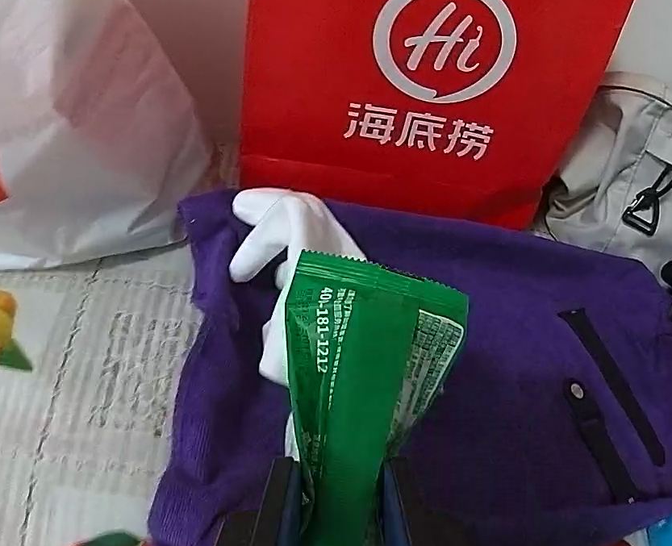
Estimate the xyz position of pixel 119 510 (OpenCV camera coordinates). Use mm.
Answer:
(-105, 111, 202)

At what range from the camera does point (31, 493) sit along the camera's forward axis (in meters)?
0.20

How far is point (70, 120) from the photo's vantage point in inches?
7.87

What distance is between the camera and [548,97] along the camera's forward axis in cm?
29.1

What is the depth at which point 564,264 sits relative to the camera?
355 millimetres

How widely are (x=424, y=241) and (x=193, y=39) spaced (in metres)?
0.24

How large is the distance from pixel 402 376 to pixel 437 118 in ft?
0.74

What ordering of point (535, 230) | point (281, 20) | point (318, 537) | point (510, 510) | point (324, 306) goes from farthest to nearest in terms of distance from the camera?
point (535, 230), point (281, 20), point (510, 510), point (324, 306), point (318, 537)

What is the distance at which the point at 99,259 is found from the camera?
30.5 cm

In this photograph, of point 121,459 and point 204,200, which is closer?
point 121,459

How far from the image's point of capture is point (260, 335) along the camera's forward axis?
0.891ft

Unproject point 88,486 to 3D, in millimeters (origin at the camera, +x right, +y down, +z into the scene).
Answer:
(-124, 101, 206)

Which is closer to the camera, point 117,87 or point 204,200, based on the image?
point 117,87

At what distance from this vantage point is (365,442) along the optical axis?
4.54 inches

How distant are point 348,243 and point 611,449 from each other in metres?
0.21

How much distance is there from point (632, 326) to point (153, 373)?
343mm

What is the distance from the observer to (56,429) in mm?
223

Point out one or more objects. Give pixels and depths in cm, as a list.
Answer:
- grey bag (629, 181): 35.5 cm
- green soft packet (360, 382): 12.3 cm
- red paper bag (428, 28): 25.9 cm
- purple garment (517, 382): 29.4 cm
- white cloth (285, 238): 24.9 cm
